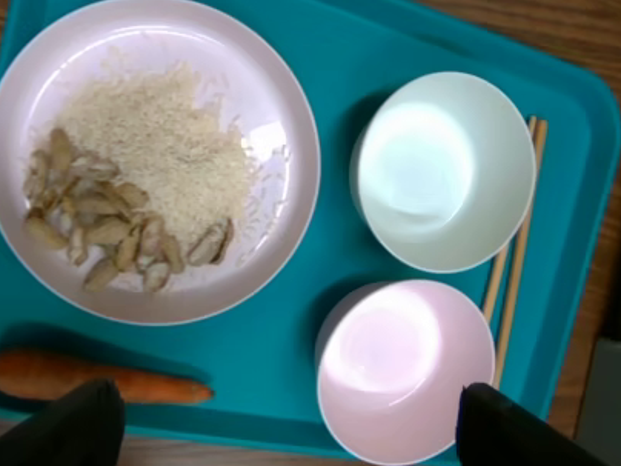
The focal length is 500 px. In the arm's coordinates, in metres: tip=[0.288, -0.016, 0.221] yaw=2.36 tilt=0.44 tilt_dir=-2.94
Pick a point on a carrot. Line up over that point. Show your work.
Carrot: pixel (33, 372)
Spot straight below the gripper: (199, 248)
Offset right in the picture ≈ -0.093 m
Offset up in the picture ≈ -0.065 m
Picture right, in the arm's axes = (cos(yaw), sin(yaw)) = (cos(2.36), sin(2.36)) = (-0.710, 0.704)
Picture up, in the arm's axes = (-sin(yaw), cos(yaw)) = (-0.704, -0.710)
Move = offset right × picture right + offset up × picture up = -0.093 × (-0.710, 0.704) + (-0.065) × (-0.704, -0.710) = (0.112, -0.019) m
Target = tip + move = (0.288, -0.016) + (0.112, -0.019) = (0.400, -0.035) m
Distance to move = √(0.112² + (-0.019)²) = 0.114 m
Lined up already (within 0.02 m)? 0.114 ≥ 0.02, so no
